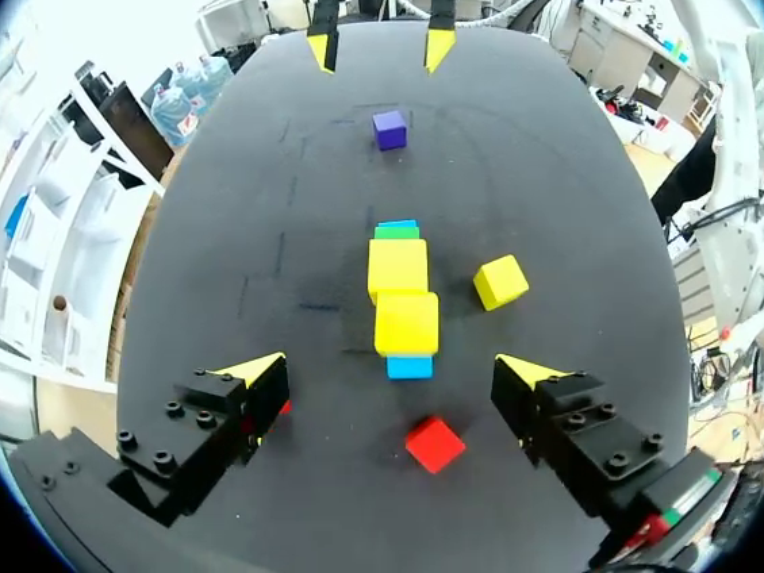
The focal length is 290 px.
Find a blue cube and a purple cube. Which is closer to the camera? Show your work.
Blue cube: at (400, 366), depth ≈ 18.1 cm
Purple cube: at (390, 126), depth ≈ 28.0 cm
Comparison: 18.1 < 28.0
Answer: blue cube
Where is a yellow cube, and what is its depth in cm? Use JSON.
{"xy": [500, 281], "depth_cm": 20.4}
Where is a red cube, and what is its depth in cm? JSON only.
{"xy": [434, 445], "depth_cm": 15.8}
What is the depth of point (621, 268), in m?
0.232
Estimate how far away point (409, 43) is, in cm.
43.0
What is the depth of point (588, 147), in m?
0.304
